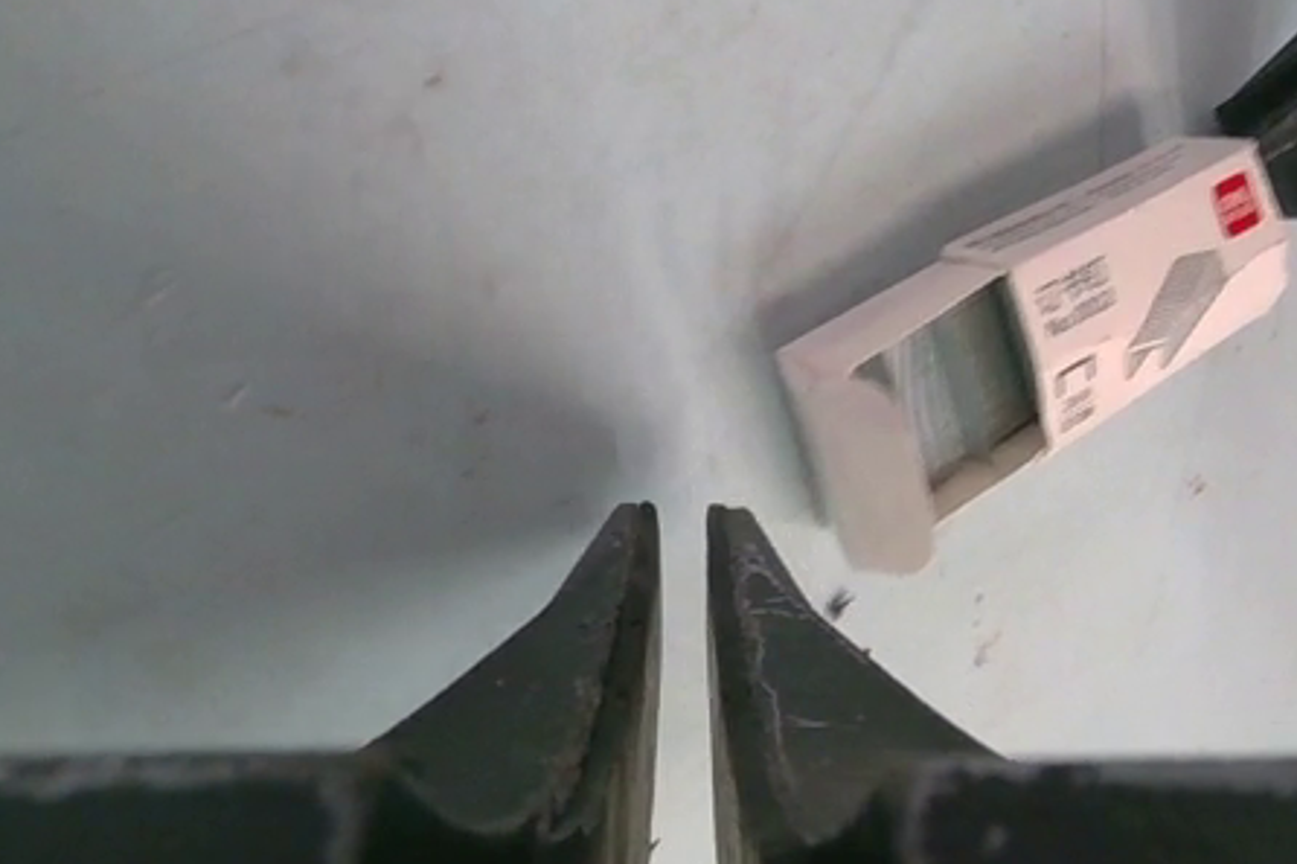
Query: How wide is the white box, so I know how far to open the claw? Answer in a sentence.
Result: The white box measures 32 mm across.
